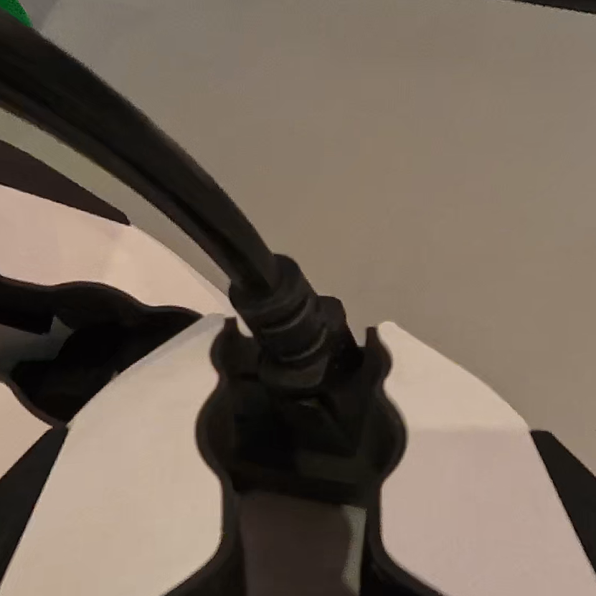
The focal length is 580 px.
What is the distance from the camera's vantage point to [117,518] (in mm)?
76

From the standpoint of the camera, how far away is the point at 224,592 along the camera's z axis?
0.07 meters

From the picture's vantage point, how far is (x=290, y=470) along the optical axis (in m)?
0.15

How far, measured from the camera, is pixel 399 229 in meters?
0.21

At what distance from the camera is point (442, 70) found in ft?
0.82

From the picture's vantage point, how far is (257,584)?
5.86 inches

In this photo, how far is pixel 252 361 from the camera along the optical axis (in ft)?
0.51

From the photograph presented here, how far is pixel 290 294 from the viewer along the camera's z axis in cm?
10.9
